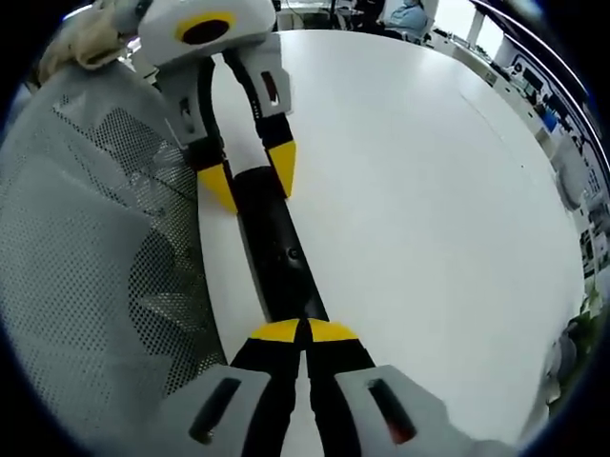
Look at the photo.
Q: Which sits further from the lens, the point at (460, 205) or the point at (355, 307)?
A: The point at (460, 205).
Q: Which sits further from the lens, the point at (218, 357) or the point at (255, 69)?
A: The point at (218, 357).
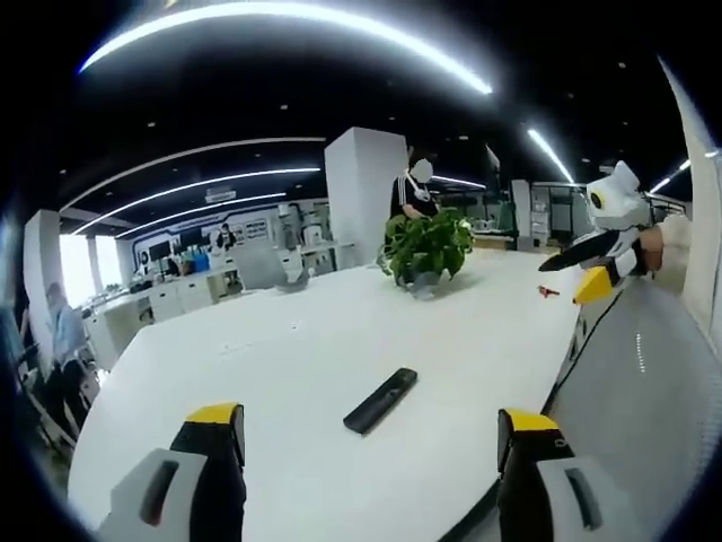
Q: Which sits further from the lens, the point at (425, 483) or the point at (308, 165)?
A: The point at (308, 165).
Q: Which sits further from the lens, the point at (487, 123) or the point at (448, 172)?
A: The point at (448, 172).
